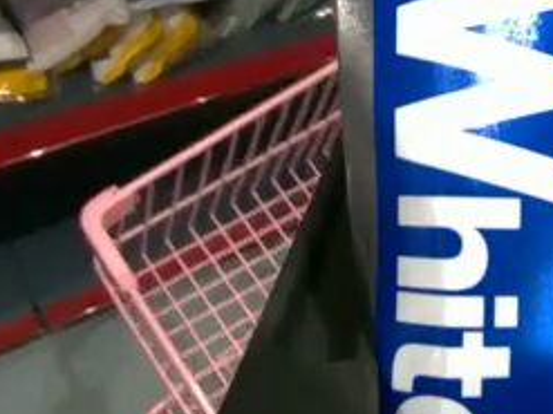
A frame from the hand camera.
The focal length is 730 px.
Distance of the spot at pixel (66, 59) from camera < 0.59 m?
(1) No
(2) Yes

(1)

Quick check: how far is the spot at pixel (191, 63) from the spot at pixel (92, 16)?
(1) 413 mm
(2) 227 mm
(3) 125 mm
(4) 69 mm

(3)

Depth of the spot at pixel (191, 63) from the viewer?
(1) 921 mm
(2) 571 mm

(1)

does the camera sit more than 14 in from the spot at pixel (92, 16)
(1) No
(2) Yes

(2)

